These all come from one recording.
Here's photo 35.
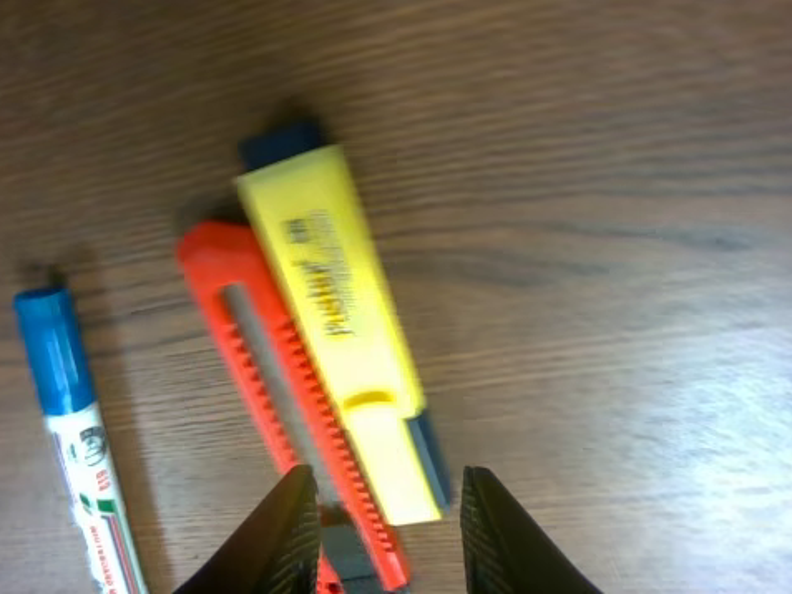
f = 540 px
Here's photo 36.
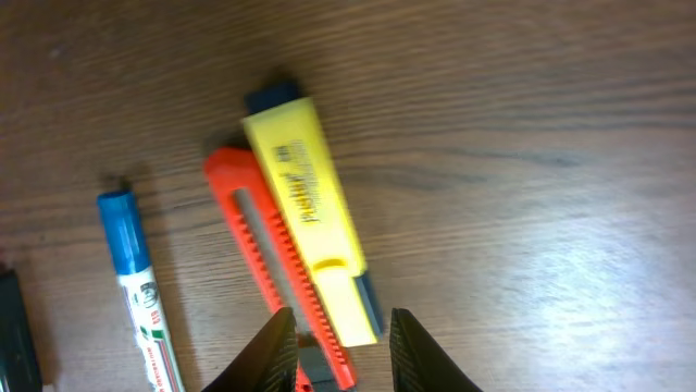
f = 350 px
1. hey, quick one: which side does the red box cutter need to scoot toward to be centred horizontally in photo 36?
Right.
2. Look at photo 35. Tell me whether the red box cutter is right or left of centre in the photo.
Left.
